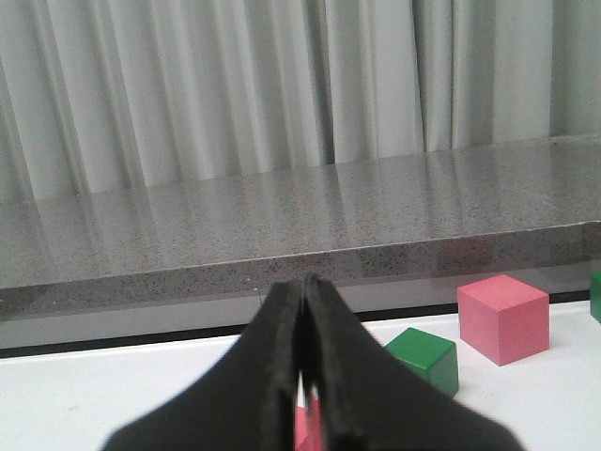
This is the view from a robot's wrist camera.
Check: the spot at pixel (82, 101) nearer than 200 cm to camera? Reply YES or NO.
YES
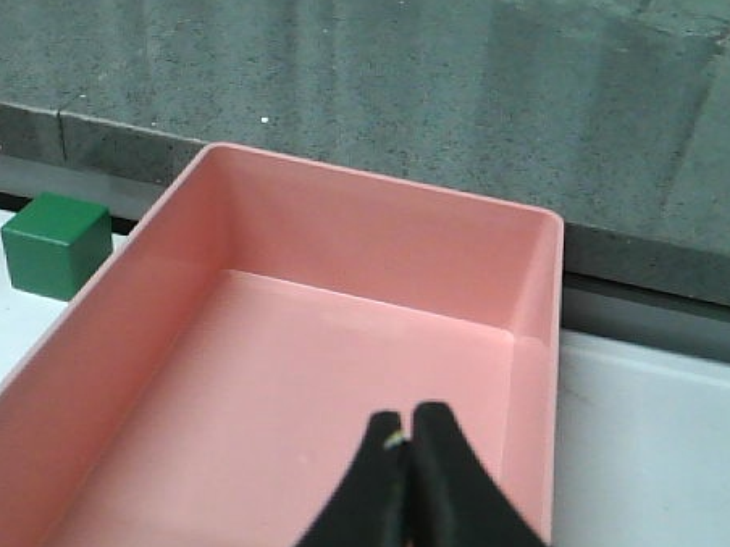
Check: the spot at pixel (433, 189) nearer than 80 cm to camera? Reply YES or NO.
YES
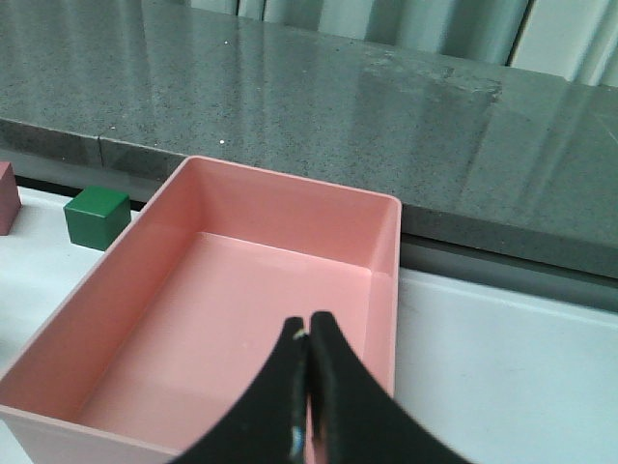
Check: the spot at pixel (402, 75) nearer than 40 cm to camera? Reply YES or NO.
NO
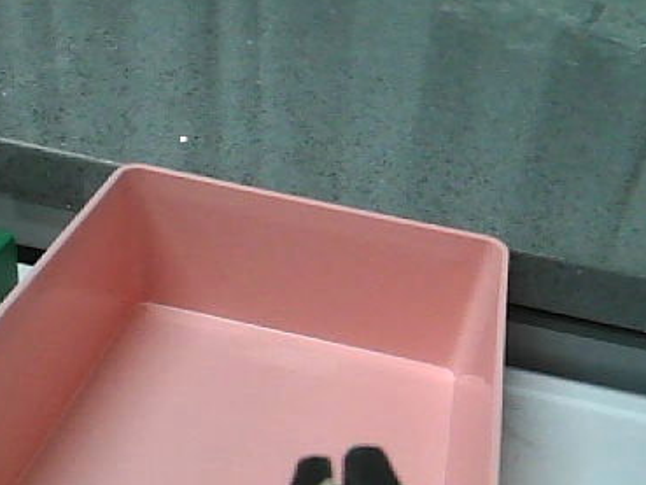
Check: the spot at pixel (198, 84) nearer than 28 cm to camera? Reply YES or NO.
NO
